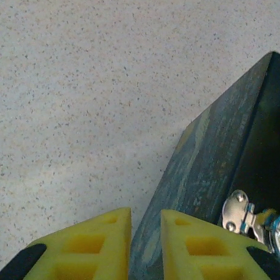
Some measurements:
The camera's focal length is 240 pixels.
In this image, is the hasp at 239,210 less than 10cm from the tips of the fingers? (yes/no) Yes
